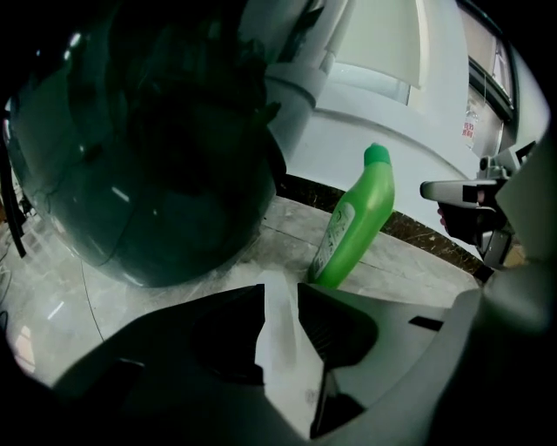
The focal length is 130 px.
**Question:** How far apart are the surface at (330, 139) and the surface at (282, 315) in real space, point to point?
**Answer:** 0.479 m

**Question:** So how far away from us is the surface at (282, 315) in this picture?
**Answer:** 0.179 m

**Question:** Who's farther from the camera here, the surface at (287, 296) or the surface at (330, 139)?
**Answer:** the surface at (330, 139)

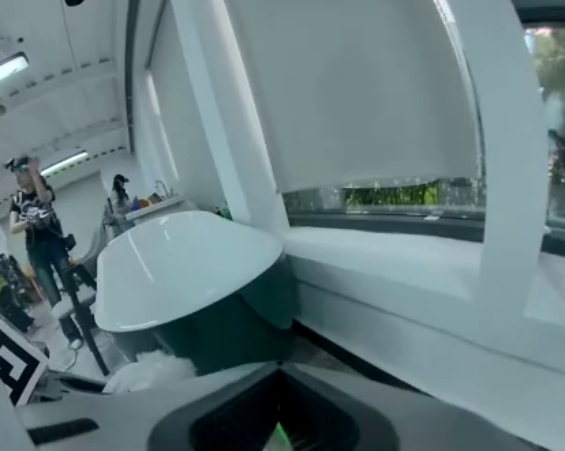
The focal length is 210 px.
**Question:** How far apart are the surface at (314, 330) and the surface at (191, 91) in real space, point to point?
**Answer:** 1.581 m

**Question:** So how far away from us is the surface at (191, 91) in this picture?
**Answer:** 1.231 m

**Question:** Who's farther from the camera here, the surface at (314, 330) or the surface at (367, 319)?
**Answer:** the surface at (314, 330)

